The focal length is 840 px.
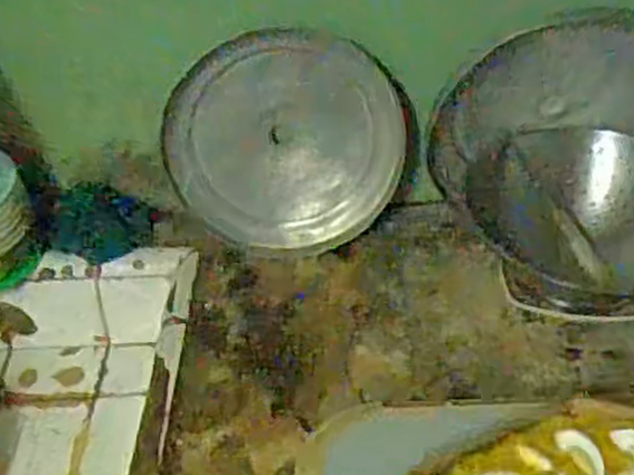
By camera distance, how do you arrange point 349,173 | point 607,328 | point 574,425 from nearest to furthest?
point 574,425 → point 607,328 → point 349,173

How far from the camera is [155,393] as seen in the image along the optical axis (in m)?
0.747

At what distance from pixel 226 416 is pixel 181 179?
249 millimetres

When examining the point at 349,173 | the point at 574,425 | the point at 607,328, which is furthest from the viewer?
the point at 349,173

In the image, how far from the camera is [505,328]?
2.532ft

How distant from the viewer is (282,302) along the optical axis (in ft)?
2.672

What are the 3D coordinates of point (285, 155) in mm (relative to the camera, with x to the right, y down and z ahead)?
(-32, -83, 851)

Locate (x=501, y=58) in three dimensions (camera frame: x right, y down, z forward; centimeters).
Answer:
(17.6, -17.1, 79.3)

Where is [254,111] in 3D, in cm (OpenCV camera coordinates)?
(-6.2, -12.6, 83.6)

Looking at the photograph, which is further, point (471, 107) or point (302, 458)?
point (471, 107)

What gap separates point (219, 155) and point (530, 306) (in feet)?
1.107

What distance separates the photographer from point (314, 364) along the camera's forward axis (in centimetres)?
75.7

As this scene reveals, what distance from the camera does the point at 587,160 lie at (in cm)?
79.4

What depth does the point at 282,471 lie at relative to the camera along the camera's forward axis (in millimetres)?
668

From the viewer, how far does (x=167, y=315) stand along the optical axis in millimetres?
822

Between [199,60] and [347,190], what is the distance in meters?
0.195

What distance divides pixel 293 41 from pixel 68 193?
279 mm

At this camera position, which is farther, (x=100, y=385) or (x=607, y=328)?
(x=100, y=385)

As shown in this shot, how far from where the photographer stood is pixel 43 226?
2.791ft

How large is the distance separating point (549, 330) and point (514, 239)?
9.3cm

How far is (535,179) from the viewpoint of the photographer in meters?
0.801

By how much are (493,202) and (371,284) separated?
0.471 feet

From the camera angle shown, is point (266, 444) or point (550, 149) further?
point (550, 149)
